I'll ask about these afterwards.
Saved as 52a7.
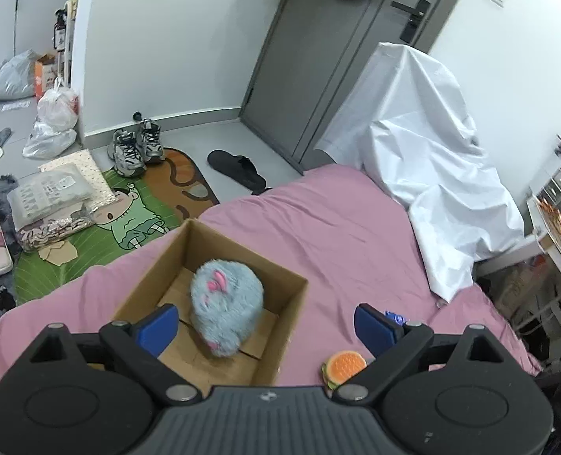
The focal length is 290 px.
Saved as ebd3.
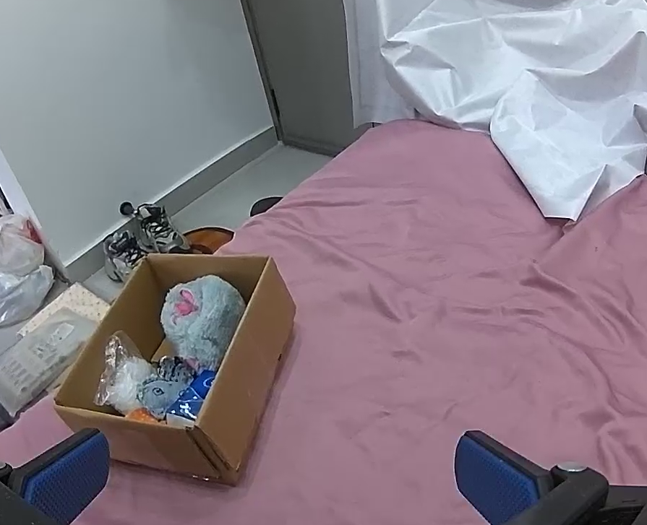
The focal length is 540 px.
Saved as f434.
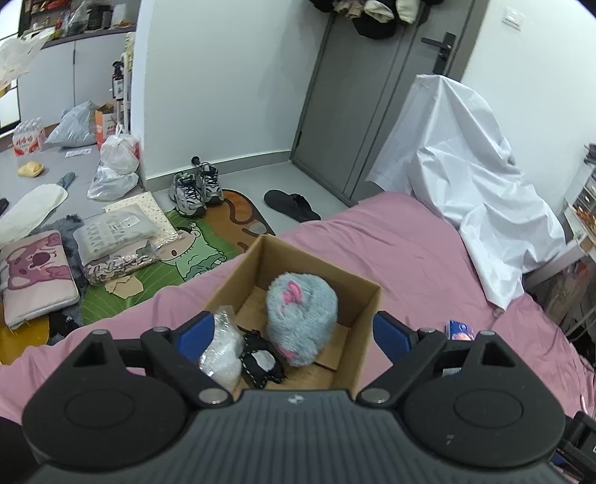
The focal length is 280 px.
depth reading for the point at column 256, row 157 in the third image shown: 1.470 m.
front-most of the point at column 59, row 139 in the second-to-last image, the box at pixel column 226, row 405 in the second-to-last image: The box at pixel column 226, row 405 in the second-to-last image.
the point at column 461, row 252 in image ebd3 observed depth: 0.589 m.
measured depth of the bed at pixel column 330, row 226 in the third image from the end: 0.521 m.
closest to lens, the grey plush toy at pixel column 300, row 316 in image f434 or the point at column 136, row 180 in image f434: The grey plush toy at pixel column 300, row 316 in image f434.
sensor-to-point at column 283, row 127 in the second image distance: 1.883 m.
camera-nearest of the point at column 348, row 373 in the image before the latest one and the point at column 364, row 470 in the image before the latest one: The point at column 364, row 470 in the image before the latest one.
